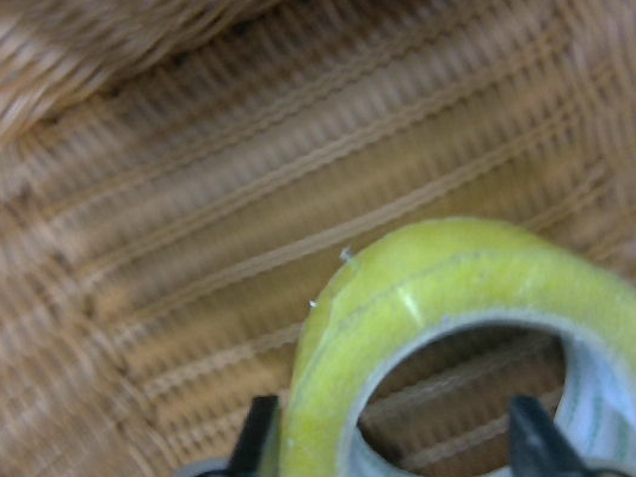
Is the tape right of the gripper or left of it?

right

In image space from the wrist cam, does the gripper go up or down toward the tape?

up

